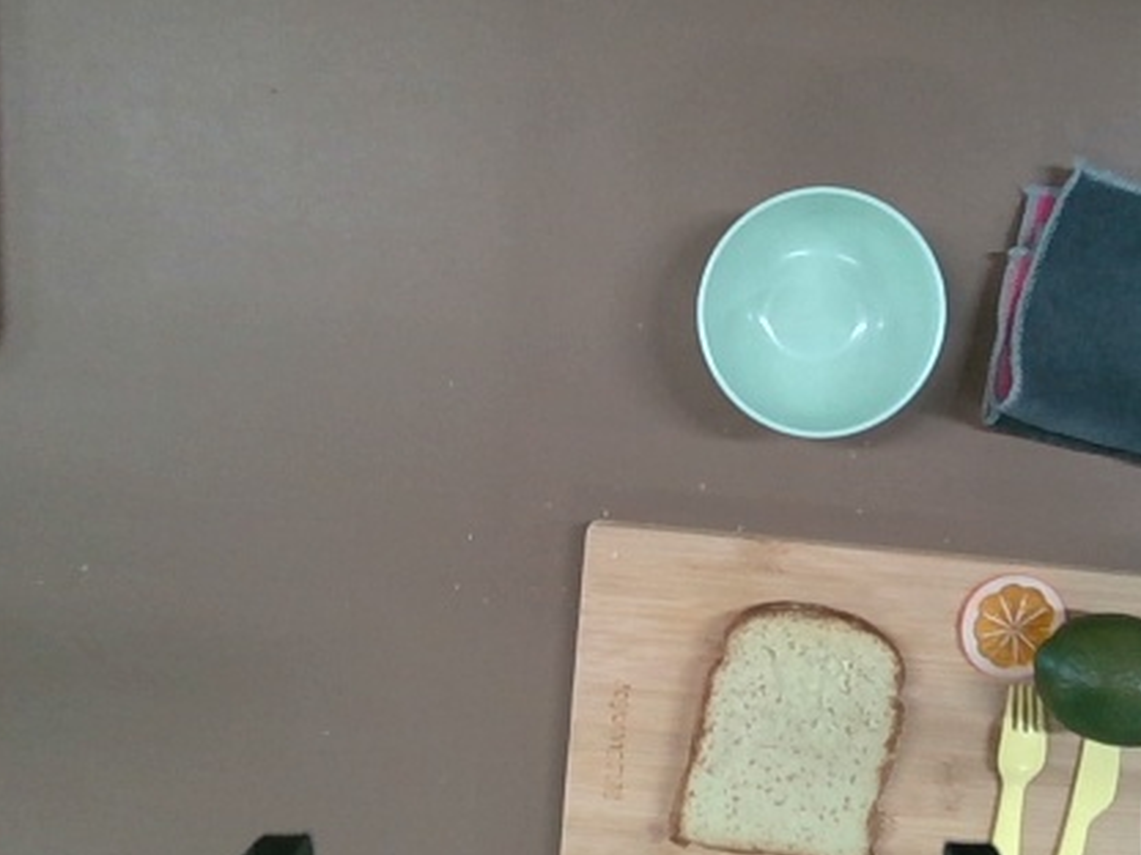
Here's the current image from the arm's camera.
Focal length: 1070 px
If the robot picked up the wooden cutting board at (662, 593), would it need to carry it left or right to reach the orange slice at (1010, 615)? right
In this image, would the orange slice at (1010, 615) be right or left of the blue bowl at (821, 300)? right
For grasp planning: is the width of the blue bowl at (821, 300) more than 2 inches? yep
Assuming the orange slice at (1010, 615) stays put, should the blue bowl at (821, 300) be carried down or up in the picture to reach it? down
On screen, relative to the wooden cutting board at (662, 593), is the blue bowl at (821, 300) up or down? up
